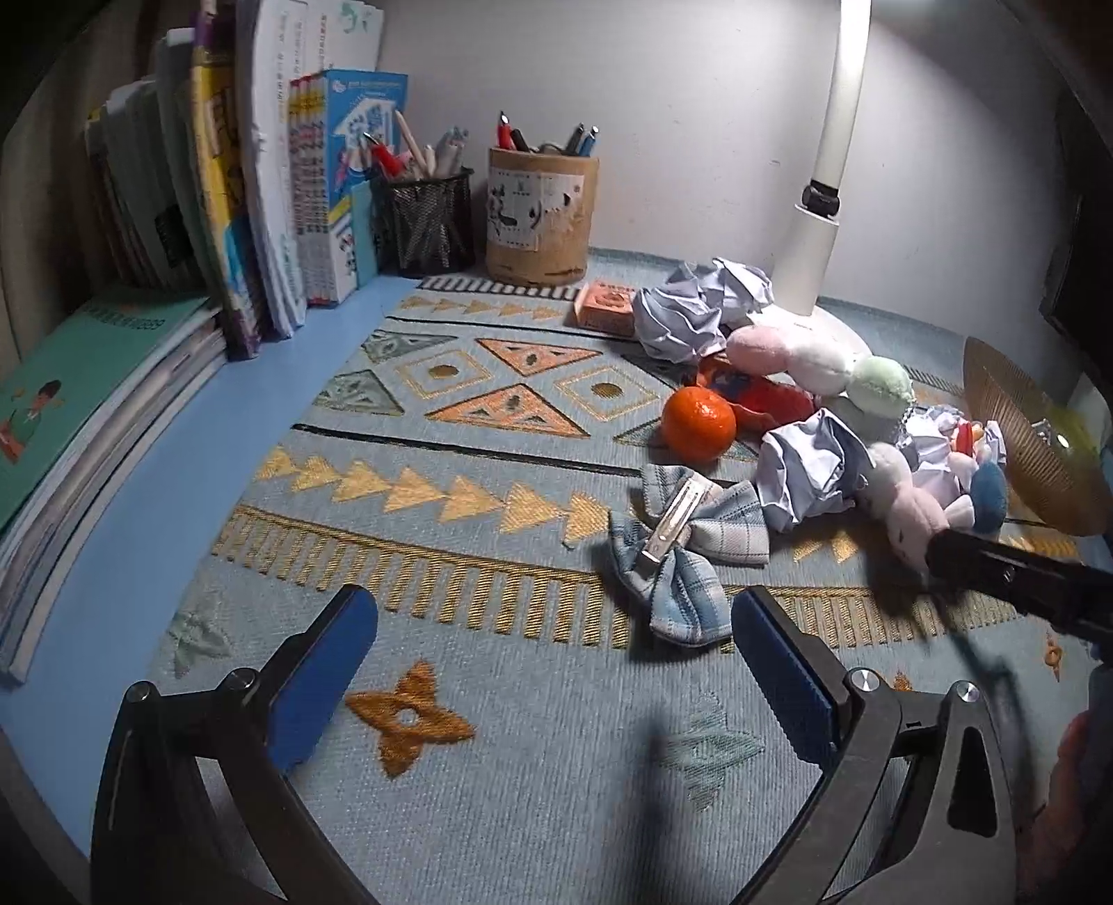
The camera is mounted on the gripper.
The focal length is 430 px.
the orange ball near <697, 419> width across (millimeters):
37
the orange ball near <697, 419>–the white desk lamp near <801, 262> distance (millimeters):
249
